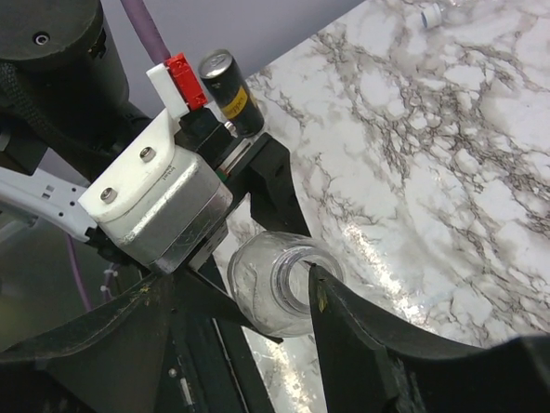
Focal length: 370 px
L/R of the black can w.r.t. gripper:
left
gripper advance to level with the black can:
16 in
